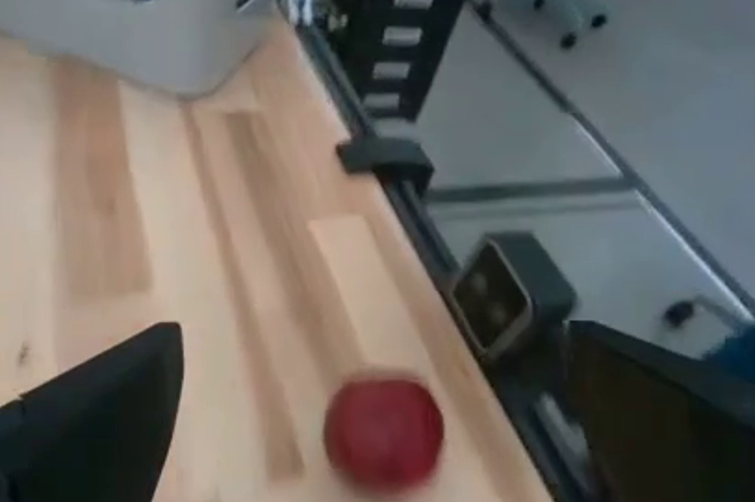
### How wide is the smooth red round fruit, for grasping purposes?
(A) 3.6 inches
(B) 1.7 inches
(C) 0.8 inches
B

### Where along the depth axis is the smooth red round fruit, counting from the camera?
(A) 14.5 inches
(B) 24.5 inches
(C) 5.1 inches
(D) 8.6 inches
D

